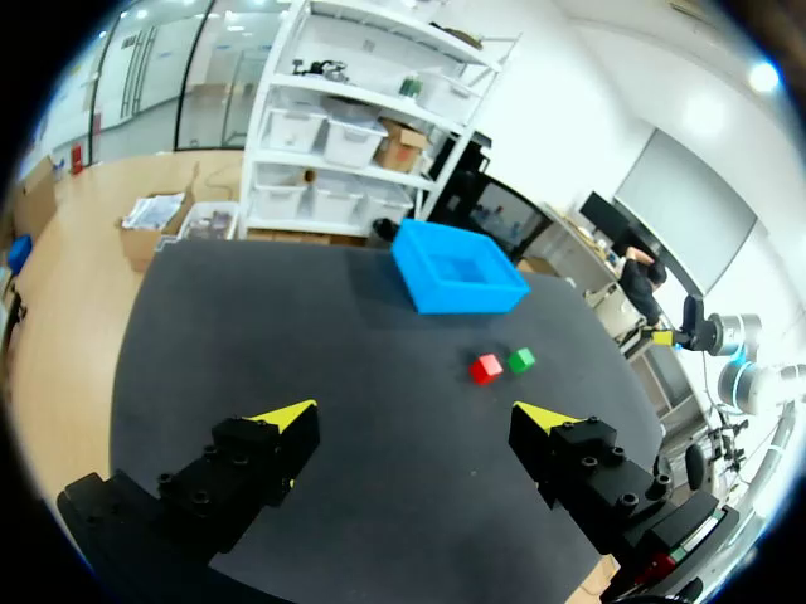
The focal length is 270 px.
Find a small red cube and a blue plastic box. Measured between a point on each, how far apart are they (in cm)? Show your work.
Small red cube: at (485, 368), depth ≈ 35.0 cm
Blue plastic box: at (455, 269), depth ≈ 54.7 cm
Offset in the image plane ≈ 16.3 cm
Depth offset = 54.7 − 35.0 = 19.7 cm
Total distance = √(offset in the image plane² + depth offset²) = √(16.3² + 19.7²) = 25.6 cm
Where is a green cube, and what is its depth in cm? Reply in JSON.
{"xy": [522, 359], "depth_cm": 39.9}
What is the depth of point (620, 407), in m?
0.494
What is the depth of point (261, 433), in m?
0.069
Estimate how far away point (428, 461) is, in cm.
25.2
